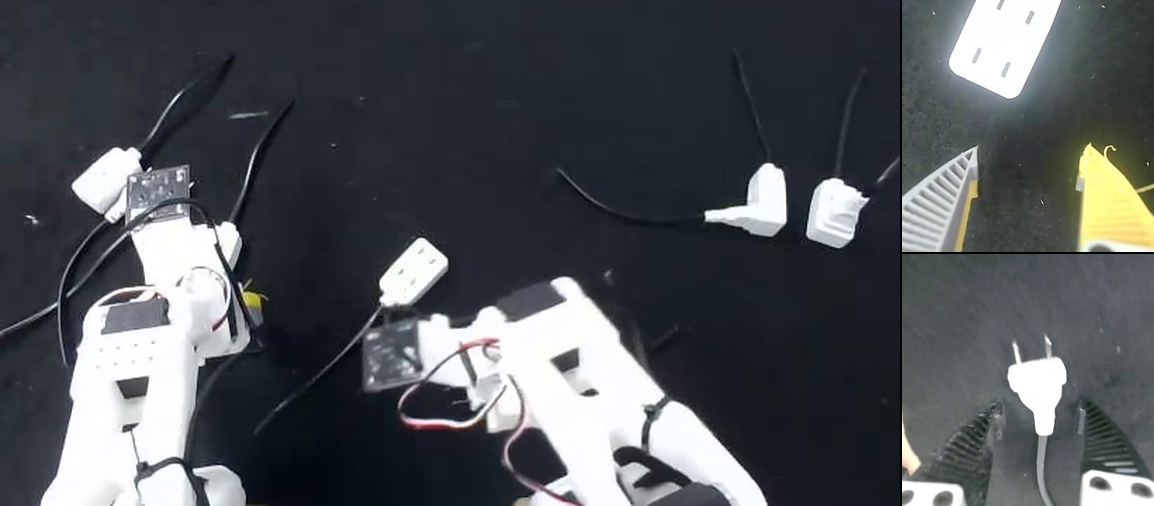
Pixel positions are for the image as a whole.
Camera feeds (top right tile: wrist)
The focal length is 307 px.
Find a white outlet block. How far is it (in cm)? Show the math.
Position in the image: (1007, 26)
Edge pixels: (974, 3), (1046, 37)
Apparent span = √((1046 − 974)² + (37 − 3)²) = 80 px
Physical span ≈ 2.9 cm
Depth = focal length × physical span ÷ apparent span = 307 × 2.9 ÷ 80 = 11.1 cm
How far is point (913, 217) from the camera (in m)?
0.087
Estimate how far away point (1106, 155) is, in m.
0.140
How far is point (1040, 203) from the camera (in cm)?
14.1
